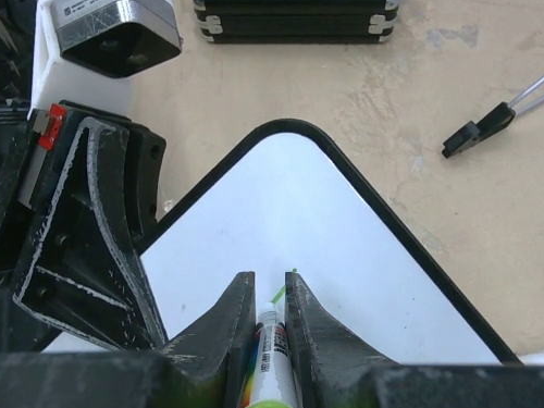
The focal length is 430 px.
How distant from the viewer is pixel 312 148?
0.183m

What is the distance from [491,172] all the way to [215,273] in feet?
1.020

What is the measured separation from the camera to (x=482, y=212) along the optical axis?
14.97 inches

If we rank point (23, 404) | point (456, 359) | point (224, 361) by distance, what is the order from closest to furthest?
point (23, 404) < point (224, 361) < point (456, 359)

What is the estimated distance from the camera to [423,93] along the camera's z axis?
1.439ft

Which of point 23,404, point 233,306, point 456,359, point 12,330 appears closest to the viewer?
point 23,404

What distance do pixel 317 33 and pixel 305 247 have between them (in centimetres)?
34.3

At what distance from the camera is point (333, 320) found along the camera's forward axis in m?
0.101

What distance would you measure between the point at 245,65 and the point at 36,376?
0.467 meters

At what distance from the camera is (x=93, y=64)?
0.202 metres

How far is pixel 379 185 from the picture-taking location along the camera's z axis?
399mm

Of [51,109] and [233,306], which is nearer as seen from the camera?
[233,306]

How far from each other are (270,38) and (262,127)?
315mm

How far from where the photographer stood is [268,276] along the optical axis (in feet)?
0.615

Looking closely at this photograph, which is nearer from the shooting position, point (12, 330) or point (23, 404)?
point (23, 404)

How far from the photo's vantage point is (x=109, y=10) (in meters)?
0.174

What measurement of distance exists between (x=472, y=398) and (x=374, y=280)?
0.145m

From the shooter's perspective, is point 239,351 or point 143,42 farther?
point 143,42

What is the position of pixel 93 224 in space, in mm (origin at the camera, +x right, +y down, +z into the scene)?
(-84, 10, 201)

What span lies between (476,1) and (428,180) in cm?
23.6

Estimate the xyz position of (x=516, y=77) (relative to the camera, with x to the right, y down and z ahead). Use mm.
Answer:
(249, -128, 439)

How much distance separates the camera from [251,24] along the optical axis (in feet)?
1.495

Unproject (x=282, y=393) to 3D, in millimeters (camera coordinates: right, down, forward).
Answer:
(2, 37, 81)
